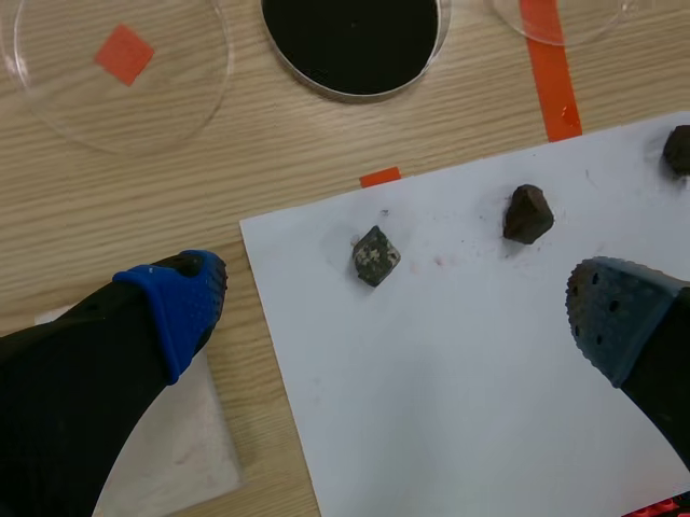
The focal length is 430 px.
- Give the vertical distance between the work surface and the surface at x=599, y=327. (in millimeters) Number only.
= 118
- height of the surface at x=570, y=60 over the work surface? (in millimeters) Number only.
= 0
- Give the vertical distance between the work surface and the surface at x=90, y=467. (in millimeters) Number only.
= 128
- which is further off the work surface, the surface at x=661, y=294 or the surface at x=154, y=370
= surface at x=661, y=294
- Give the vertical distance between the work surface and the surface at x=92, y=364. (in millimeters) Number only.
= 127
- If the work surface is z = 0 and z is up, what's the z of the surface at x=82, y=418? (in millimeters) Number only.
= 130
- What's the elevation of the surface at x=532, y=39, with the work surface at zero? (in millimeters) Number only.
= 0
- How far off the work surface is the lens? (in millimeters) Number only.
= 203
